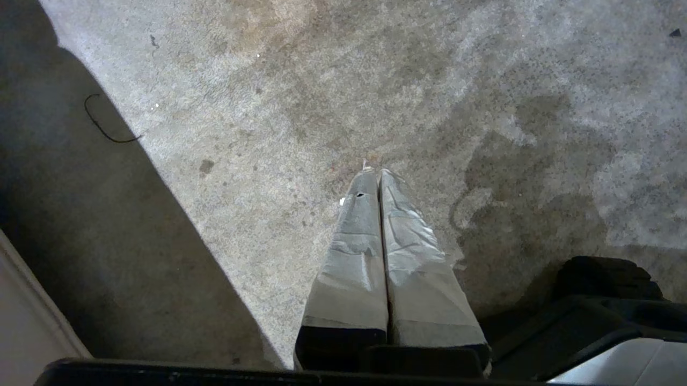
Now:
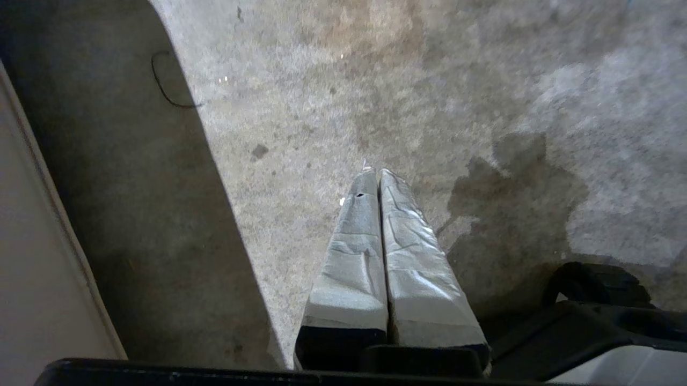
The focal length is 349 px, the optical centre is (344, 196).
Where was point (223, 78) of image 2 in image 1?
[154, 105]
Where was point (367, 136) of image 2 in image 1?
[302, 126]
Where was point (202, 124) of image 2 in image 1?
[146, 154]
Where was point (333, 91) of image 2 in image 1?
[259, 91]
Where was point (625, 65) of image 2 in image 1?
out of view
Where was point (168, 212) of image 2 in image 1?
[137, 244]
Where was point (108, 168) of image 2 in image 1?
[72, 216]
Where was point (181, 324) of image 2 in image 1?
[177, 349]
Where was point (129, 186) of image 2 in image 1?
[96, 229]
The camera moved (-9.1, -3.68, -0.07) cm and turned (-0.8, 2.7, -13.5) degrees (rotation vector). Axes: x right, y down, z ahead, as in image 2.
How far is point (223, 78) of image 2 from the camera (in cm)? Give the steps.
In image 1: (154, 105)
Lens distortion: small
Corrected for the turn = (154, 105) rotated by (0.8, -2.7, 13.5) degrees = (160, 52)
Disparity in x = 160 − 223 = -63 px
Pixels from centre = 160 − 344 = -184 px
Depth = (focal length × move right − pixels from centre × move ahead) / disparity = (349 × (-9.1) − (-184) × (-0.07)) / (-63) = (-3175.9 − 12.88) / (-63) = -3188.78 / (-63) = 50.6 cm
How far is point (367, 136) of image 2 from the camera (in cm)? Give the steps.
In image 1: (302, 126)
Lens distortion: small
Corrected for the turn = (302, 126) rotated by (0.8, -2.7, 13.5) degrees = (303, 111)
Disparity in x = 303 − 367 = -64 px
Pixels from centre = 303 − 344 = -41 px
Depth = (focal length × move right − pixels from centre × move ahead) / disparity = (349 × (-9.1) − (-41) × (-0.07)) / (-64) = (-3175.9 − 2.87) / (-64) = -3178.77 / (-64) = 49.7 cm
